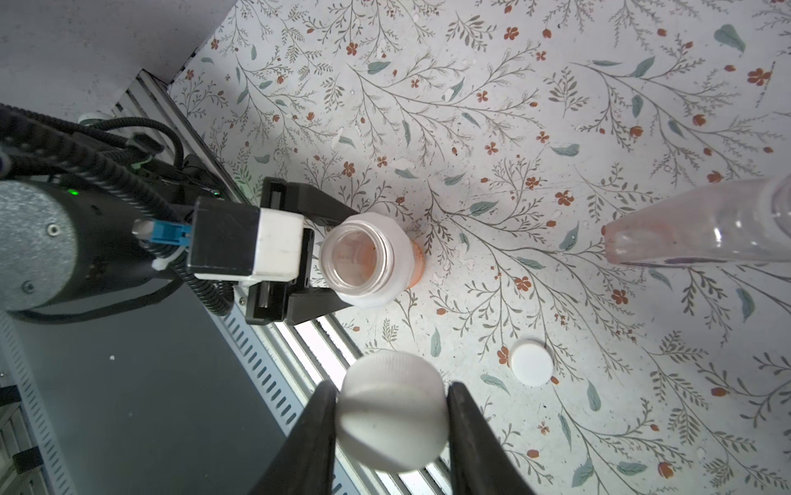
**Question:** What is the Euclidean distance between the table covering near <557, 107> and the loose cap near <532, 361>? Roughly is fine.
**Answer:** Roughly 26 cm

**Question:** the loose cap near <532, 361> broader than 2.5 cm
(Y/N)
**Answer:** Y

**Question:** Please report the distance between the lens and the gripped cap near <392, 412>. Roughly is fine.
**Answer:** Roughly 8 cm

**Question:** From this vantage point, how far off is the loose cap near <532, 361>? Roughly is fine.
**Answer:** Roughly 27 cm

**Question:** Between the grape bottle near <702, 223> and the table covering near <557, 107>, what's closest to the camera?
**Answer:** The grape bottle

